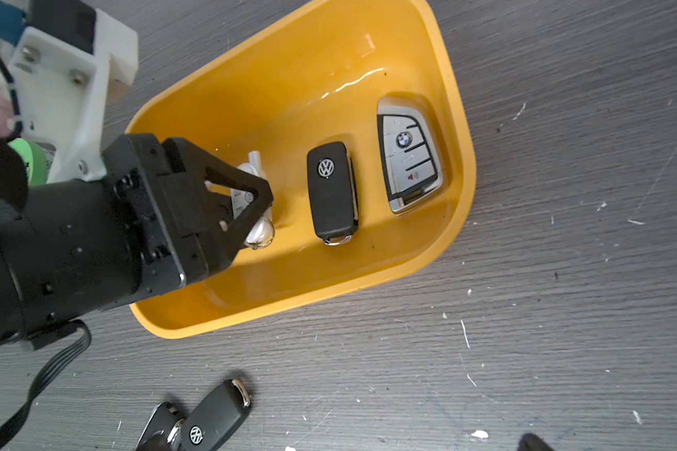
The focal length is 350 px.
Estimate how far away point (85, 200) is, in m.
0.146
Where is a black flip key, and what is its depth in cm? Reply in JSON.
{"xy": [328, 162], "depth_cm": 24.6}
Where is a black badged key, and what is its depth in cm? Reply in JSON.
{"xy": [221, 411], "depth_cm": 27.0}
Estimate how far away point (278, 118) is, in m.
0.280
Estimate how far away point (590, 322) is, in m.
0.195
